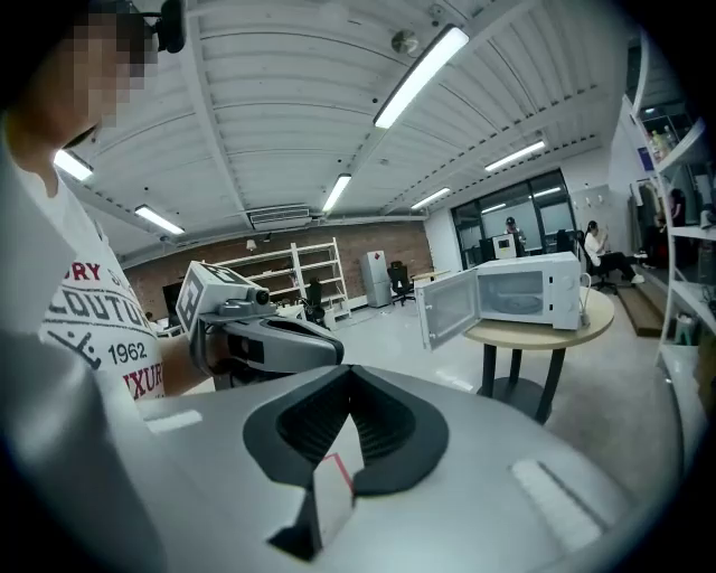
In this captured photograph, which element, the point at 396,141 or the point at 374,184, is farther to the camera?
the point at 374,184

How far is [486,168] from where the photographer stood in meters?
2.58

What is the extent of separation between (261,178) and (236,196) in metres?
0.54

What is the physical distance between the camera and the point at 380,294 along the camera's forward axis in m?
4.93

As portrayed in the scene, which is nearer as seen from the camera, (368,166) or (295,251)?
(368,166)

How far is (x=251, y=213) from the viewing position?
11.139 ft

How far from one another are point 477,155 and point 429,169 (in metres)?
1.11

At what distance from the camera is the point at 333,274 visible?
4833mm

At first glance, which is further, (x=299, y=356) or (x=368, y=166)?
(x=368, y=166)

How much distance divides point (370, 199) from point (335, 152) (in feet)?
7.91

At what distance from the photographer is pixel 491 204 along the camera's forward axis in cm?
425.3

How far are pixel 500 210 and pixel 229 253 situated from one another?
7.97m

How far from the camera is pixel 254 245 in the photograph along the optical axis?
361.9 cm

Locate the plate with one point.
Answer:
(520, 306)

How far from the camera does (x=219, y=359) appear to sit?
0.15 metres

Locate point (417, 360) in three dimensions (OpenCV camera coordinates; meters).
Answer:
(0.786, 0.972, 1.975)

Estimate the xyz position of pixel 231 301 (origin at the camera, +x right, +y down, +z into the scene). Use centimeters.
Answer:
(-15.0, 2.0, 17.5)

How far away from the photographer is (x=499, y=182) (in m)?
3.61
